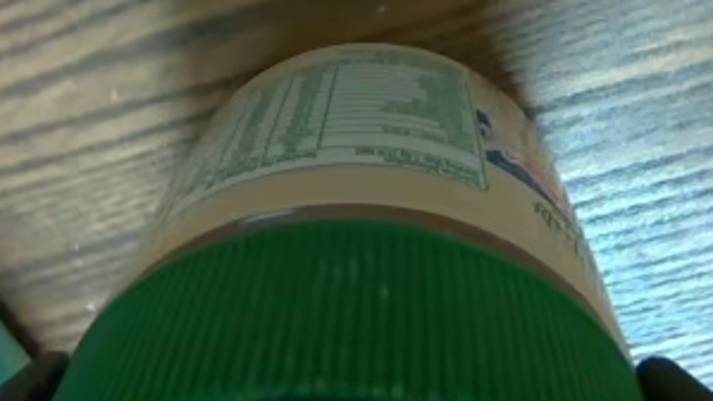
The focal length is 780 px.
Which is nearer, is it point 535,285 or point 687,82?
point 535,285

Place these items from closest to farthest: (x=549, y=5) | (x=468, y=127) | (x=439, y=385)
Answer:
(x=439, y=385) → (x=468, y=127) → (x=549, y=5)

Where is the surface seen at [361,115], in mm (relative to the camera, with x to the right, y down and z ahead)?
(1, -11, 100)

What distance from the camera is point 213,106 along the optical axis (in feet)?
0.46

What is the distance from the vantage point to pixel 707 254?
0.480 ft

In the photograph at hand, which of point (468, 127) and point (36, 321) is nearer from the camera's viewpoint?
point (468, 127)

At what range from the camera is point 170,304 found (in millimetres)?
73

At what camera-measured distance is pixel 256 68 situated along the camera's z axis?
13.6cm

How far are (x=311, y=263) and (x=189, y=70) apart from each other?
76 mm

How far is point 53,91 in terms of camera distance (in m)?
0.14

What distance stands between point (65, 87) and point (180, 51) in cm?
2.3

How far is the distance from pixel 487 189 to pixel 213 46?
0.07m

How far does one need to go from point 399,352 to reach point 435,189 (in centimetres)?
2.5

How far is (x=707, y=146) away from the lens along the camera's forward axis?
13.6 cm

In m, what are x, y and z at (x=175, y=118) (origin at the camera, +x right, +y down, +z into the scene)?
(-0.033, -0.015, 0.142)

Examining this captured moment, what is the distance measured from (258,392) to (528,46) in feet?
0.29

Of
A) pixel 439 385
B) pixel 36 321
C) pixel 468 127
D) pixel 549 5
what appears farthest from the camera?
pixel 36 321

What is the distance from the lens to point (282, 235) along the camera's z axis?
0.08 m

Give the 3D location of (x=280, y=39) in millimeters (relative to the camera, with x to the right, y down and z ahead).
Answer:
(-13, -28, 133)

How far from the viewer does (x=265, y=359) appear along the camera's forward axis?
0.06 metres

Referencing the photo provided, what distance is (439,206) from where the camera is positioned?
81mm

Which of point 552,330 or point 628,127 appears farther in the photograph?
point 628,127
